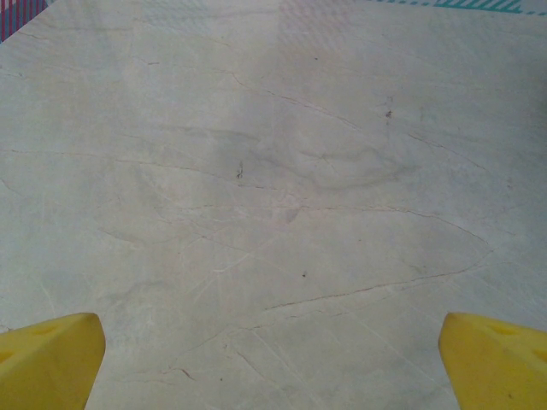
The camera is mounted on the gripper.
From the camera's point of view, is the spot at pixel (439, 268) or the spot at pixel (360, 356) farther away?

the spot at pixel (439, 268)

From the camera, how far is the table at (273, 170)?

7.7 inches

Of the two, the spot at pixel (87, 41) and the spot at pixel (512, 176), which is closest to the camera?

the spot at pixel (512, 176)

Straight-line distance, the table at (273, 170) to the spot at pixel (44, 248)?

4.9 inches

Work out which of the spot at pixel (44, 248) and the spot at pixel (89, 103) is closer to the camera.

the spot at pixel (44, 248)

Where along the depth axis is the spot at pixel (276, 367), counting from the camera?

5.2 inches

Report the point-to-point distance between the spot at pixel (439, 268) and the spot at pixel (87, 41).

12.4 inches

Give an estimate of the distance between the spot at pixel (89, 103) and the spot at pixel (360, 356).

9.0 inches

